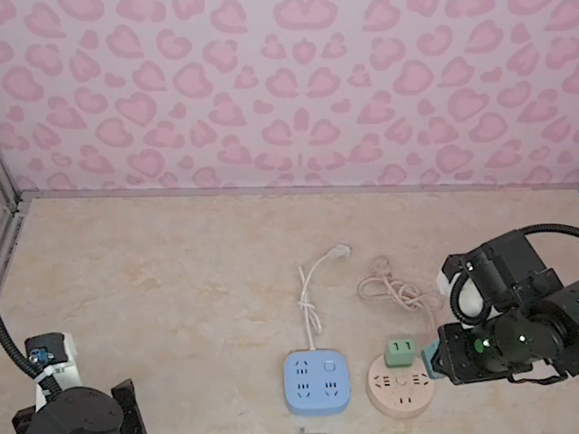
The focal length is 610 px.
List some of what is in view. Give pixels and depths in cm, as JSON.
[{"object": "white power strip cable", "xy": [342, 251], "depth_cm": 111.2}, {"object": "blue square power strip", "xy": [317, 382], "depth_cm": 93.3}]
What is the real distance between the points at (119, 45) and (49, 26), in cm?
11.3
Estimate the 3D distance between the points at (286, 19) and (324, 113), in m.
0.201
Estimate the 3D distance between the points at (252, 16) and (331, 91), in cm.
19.9
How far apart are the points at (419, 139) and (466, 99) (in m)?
0.116
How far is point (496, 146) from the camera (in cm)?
118.7
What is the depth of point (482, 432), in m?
0.916
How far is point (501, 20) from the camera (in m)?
0.994
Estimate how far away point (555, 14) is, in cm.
98.1
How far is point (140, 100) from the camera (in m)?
1.105
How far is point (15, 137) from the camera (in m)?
1.162
